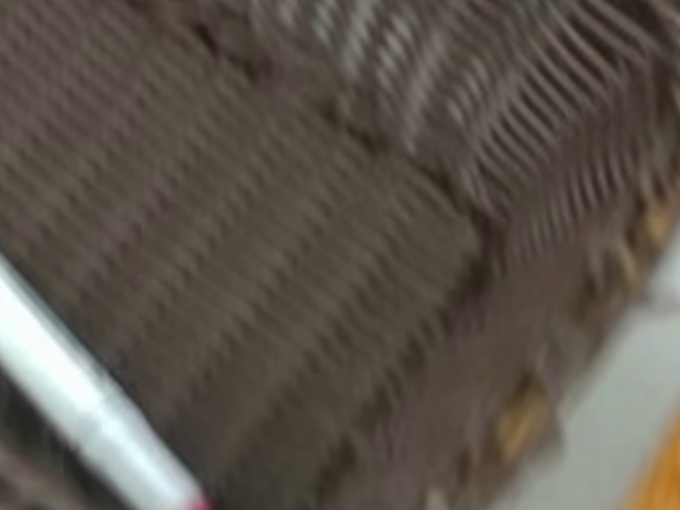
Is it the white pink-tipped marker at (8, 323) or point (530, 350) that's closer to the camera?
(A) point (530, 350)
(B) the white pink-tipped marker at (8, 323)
(A) point (530, 350)
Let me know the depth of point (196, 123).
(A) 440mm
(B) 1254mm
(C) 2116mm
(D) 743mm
(A) 440mm
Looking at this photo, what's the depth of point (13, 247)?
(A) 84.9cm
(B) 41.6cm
(B) 41.6cm
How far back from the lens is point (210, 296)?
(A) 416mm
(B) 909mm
(A) 416mm
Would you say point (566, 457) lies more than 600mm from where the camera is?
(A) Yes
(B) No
(B) No
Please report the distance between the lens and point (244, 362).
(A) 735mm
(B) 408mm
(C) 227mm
(B) 408mm
